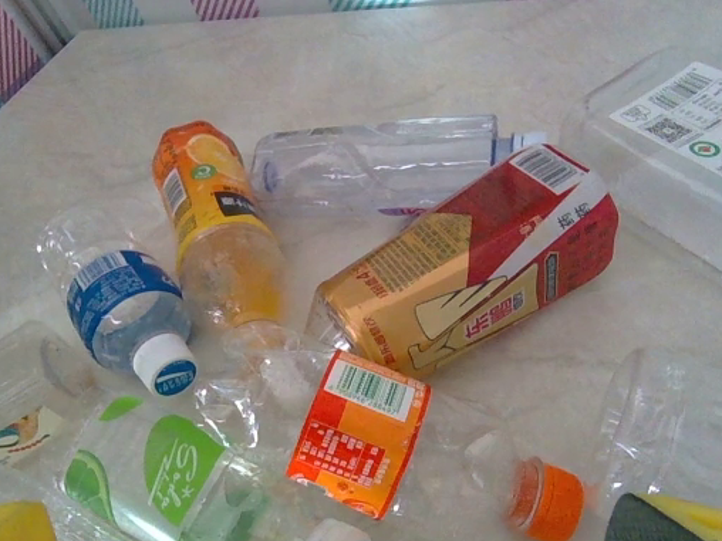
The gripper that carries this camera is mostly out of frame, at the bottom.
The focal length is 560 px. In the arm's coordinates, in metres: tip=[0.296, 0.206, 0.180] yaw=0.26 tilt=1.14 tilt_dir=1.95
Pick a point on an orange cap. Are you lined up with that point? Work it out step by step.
Orange cap: at (555, 503)
Spot straight below the gripper: below the image
Error right in the image ≈ 0.053 m
Error up in the image ≈ 0.046 m
Image right, in the arm's axes = (cos(yaw), sin(yaw)) = (cos(0.26), sin(0.26)) = (0.966, 0.257)
Image up, in the arm's axes = (-sin(yaw), cos(yaw)) = (-0.257, 0.966)
Move = error right × image right + error up × image up = 0.053 × (0.966, 0.257) + 0.046 × (-0.257, 0.966) = (0.039, 0.058) m
New position = tip + move = (0.296, 0.206) + (0.039, 0.058) = (0.335, 0.264) m
Length of the move = √(0.039² + 0.058²) = 0.070 m
Lined up (within 0.02 m)? 0.070 ≥ 0.02, so no
